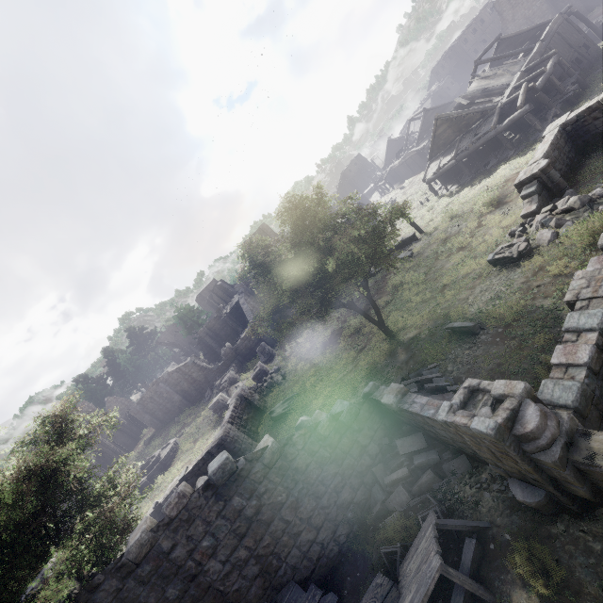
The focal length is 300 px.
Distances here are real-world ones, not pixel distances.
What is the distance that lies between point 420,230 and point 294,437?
77.8 ft

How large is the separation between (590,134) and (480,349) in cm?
1572

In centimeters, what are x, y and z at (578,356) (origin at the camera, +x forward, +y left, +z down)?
(727, -669, 133)

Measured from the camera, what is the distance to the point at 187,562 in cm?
793

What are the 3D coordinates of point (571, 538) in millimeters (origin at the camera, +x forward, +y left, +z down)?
(5719, -5120, 4495)

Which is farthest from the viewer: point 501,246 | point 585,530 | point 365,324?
point 365,324

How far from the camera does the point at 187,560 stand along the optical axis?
7938 millimetres

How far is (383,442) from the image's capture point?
10.3m

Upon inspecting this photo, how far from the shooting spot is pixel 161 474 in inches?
1037

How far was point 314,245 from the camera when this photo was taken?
15062 millimetres

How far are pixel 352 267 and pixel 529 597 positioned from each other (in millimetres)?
12303

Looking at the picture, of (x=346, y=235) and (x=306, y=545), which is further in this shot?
(x=346, y=235)

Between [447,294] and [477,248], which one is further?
[477,248]

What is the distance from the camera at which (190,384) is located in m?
39.0

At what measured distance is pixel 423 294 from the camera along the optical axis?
18891 mm

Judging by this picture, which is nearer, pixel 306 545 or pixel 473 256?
pixel 306 545

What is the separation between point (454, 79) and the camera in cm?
6347

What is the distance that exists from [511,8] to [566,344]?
2445 inches

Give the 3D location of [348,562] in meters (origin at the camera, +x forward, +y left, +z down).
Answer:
(8.95, -1.38, 7.76)

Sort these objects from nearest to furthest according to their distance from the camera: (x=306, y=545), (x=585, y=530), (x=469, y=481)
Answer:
(x=585, y=530) < (x=469, y=481) < (x=306, y=545)

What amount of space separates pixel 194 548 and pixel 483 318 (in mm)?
12502

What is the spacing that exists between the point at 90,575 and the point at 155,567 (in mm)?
1904

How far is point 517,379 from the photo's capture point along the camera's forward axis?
31.5 ft
